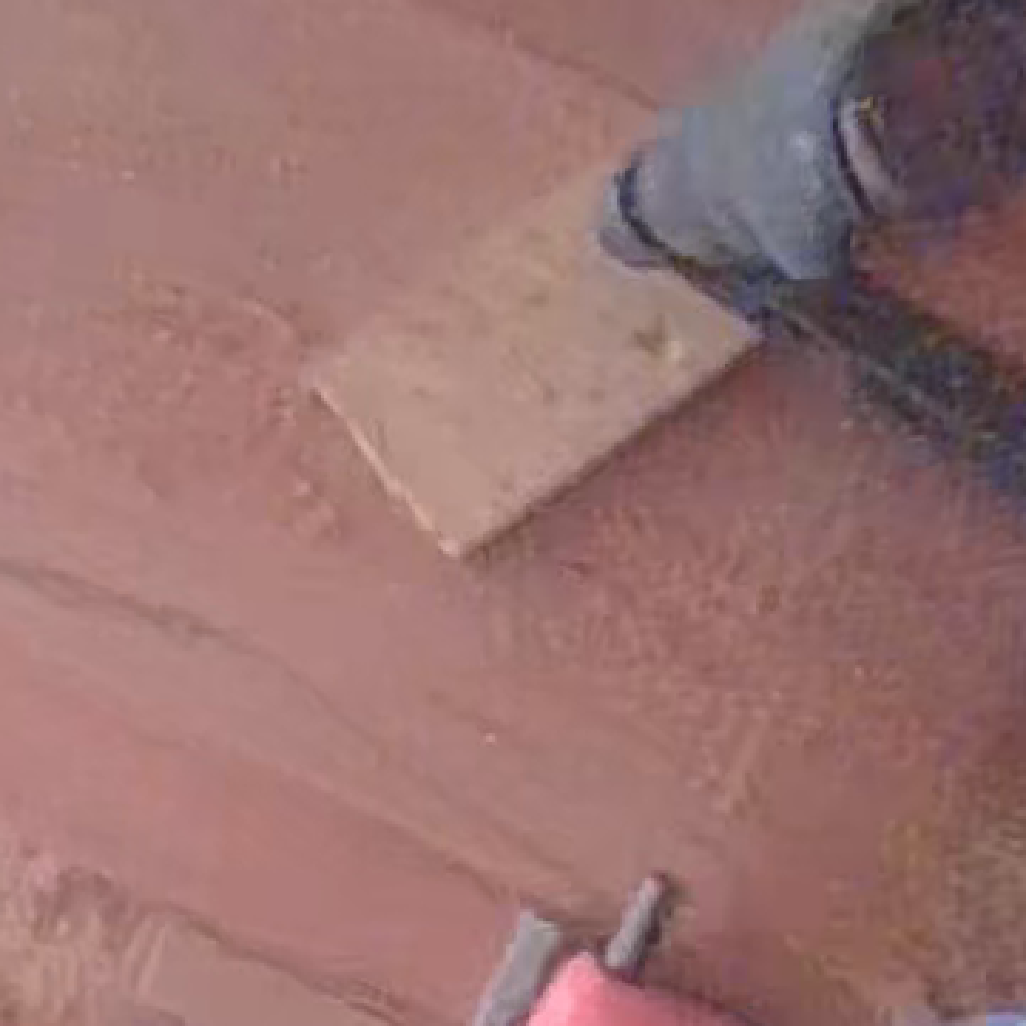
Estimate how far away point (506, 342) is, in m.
0.431
